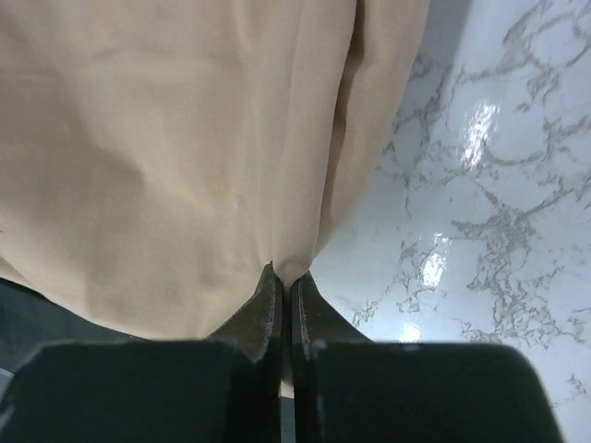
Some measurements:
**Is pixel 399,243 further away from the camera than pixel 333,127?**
yes

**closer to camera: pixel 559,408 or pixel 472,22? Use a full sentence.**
Comparing how far pixel 559,408 and pixel 472,22 are from the camera, the nearer is pixel 472,22.

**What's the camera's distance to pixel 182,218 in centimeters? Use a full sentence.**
Pixel 182,218 lies at roughly 18.0 centimeters from the camera.

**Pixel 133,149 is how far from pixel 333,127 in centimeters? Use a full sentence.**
Taking depth into account, pixel 333,127 and pixel 133,149 are 10.7 centimeters apart.

